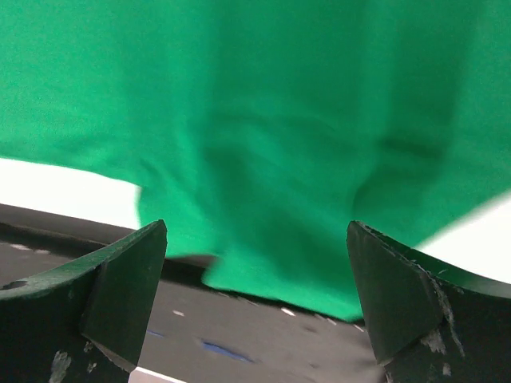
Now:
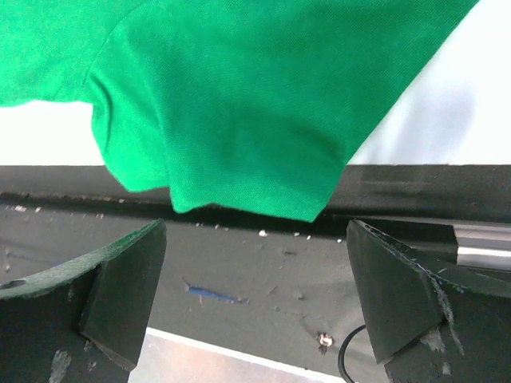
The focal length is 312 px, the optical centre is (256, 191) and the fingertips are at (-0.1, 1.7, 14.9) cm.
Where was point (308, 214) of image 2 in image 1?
[341, 312]
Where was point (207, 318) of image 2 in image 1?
[215, 370]
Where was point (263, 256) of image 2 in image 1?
[282, 328]
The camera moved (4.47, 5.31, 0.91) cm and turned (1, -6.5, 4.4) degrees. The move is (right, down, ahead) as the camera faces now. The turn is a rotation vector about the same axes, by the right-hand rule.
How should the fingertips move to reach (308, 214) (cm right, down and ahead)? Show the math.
Match in image 1: (341, 312)
Lens distortion: small
With the camera's turn undone = (341, 312) rotated by (-1, 6.5, -4.4) degrees = (391, 315)
Parallax in y = 315 - 214 = 101 px
Pixels from centre = 315 - 191 = 124 px
Depth = (focal length · move down - pixels from centre · move ahead) / parallax = (312 · 5.31 - 124 · 0.91) / 101 = (1656.72 - 112.84) / 101 = 1543.88 / 101 = 15.3 cm
Right of the camera = (x - centre x) · depth / focal length = (308 - 256) · 15.3 / 312 = 2.6 cm
Down from the camera = (y - centre y) · depth / focal length = (214 - 191) · 15.3 / 312 = 1.1 cm
Offset = (right, down, depth) - fingertips = (2.6, 1.1, 15.3) - (-0.1, 1.7, 14.9) = (2.7, -0.6, 0.4) cm
If I closed now, would that point be between the fingertips? maybe
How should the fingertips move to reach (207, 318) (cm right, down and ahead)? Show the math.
Match in image 1: (215, 370)
Lens distortion: small
With the camera's turn undone = (215, 370) rotated by (-1, 6.5, -4.4) degrees = (264, 377)
Parallax in y = 377 - 318 = 59 px
Pixels from centre = 377 - 191 = 186 px
Depth = (focal length · move down - pixels from centre · move ahead) / parallax = (312 · 5.31 - 186 · 0.91) / 59 = (1656.72 - 169.26) / 59 = 1487.46 / 59 = 25.2 cm
Right of the camera ≈ -4.1 cm
Down from the camera ≈ 10.4 cm
Offset = (right, down, depth) - fingertips = (-4.1, 10.4, 25.2) - (-0.1, 1.7, 14.9) = (-4.0, 8.7, 10.3) cm
If I closed now, would that point be between the fingertips? no
